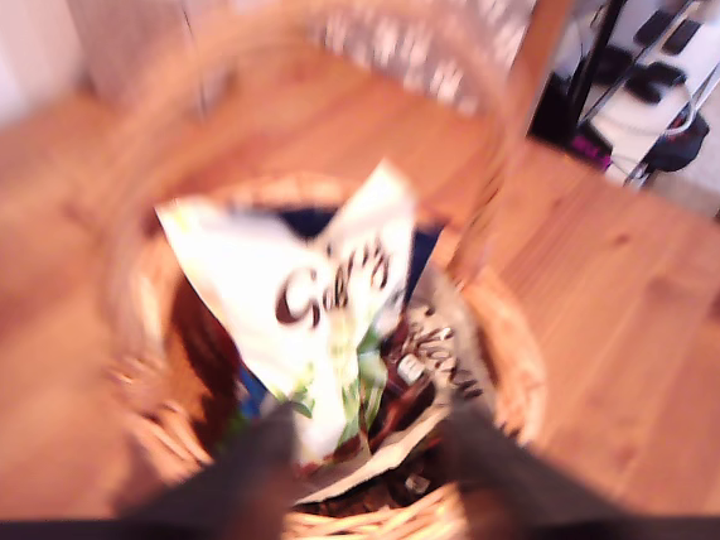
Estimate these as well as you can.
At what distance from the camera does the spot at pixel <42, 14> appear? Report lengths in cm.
53.7 cm
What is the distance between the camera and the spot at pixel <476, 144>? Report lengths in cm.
56.0 cm
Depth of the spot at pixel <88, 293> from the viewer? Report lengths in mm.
421 mm
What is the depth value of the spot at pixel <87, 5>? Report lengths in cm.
49.6 cm
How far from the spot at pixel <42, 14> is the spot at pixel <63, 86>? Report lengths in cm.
7.2 cm
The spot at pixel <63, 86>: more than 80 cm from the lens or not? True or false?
false
